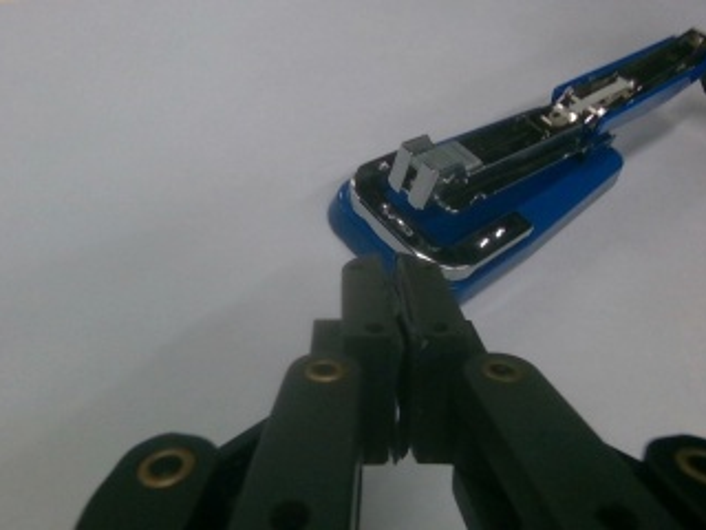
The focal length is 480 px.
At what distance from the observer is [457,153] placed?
143 mm

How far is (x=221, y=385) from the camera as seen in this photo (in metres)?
0.121

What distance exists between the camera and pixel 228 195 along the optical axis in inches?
6.42

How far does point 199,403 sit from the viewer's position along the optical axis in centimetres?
11.7

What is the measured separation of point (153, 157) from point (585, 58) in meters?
0.261

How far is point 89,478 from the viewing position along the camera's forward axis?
102mm

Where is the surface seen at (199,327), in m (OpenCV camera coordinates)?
(-0.042, 0.017, 0.130)

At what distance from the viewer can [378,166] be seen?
16.2 centimetres

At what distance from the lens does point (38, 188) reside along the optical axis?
14.9 centimetres

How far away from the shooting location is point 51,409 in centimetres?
10.9

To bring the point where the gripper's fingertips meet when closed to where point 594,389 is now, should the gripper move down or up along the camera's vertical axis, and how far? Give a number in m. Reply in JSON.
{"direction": "down", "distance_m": 0.031}

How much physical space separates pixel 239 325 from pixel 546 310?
9.9 centimetres

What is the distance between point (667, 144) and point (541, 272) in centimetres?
13.6

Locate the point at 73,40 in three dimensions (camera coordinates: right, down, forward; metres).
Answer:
(-0.121, -0.097, 0.202)

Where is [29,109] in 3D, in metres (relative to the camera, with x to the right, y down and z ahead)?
(-0.119, -0.057, 0.170)

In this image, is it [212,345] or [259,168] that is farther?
[259,168]

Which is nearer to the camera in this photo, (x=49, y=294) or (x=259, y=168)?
(x=49, y=294)

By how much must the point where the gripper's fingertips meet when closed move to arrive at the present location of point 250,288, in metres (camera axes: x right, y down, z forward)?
(-0.038, 0.000, 0.029)

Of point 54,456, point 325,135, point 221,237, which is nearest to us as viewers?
point 54,456

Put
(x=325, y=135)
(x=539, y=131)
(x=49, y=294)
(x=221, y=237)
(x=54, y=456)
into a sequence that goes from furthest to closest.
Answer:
(x=325, y=135) → (x=539, y=131) → (x=221, y=237) → (x=49, y=294) → (x=54, y=456)

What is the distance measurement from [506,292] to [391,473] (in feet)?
0.242

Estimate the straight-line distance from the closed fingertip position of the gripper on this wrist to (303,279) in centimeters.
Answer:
4.1

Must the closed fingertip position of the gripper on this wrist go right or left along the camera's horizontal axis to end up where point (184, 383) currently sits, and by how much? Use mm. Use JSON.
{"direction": "left", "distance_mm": 50}

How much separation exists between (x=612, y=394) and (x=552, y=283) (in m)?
0.041

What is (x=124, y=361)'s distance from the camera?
0.120m

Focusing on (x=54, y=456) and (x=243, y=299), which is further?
(x=243, y=299)

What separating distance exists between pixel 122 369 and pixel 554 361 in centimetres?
12.3
